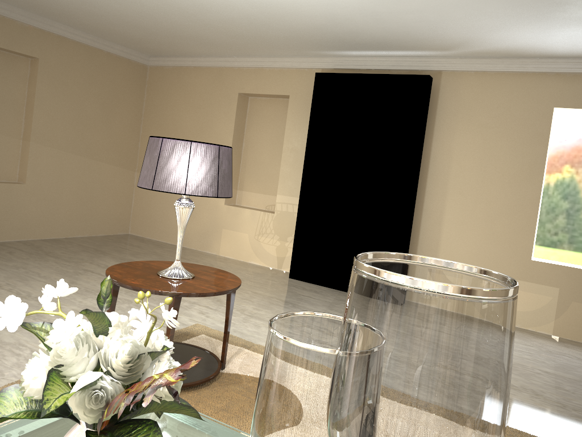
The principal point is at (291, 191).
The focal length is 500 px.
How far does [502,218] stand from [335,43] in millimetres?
2227

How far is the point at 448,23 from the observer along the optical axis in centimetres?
381

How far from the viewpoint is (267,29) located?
4.62m

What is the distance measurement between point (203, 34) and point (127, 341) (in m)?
4.46

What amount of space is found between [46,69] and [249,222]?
2.74 m

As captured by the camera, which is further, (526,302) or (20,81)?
(20,81)

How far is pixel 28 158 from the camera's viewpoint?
5.35m

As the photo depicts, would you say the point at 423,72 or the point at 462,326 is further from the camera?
the point at 423,72

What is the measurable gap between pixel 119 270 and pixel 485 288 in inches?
86.4

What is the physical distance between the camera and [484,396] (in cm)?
63

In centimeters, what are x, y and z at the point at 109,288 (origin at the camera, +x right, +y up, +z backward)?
(-41, -22, -112)

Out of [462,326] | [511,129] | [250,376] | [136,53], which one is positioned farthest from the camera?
[136,53]

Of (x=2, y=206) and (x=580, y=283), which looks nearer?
(x=580, y=283)

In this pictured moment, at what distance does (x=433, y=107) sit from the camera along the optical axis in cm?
485

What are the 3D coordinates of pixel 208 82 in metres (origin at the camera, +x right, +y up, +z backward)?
(-1.01, 1.34, -6.16)

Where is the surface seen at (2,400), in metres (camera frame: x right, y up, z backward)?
(-0.65, -0.47, -1.14)

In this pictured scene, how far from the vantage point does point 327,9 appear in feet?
12.6

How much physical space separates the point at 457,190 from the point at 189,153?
3.14m

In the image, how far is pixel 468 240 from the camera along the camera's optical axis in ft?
15.3

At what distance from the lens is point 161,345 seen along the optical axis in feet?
3.73

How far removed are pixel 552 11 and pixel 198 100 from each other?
13.4 ft

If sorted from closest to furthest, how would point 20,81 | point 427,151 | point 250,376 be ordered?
point 250,376
point 427,151
point 20,81

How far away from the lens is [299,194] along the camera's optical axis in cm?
552
